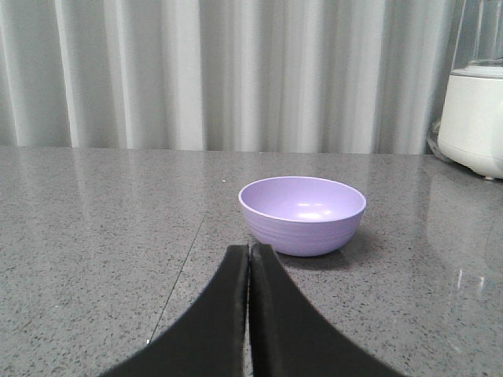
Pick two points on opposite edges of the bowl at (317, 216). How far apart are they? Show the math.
Real size ~ 11.3 cm
Endpoints: (244, 216), (361, 216)
Size in pixels = 361 - 244 = 117 px
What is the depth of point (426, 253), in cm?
41.3
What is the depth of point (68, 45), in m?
0.79
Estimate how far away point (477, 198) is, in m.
0.57
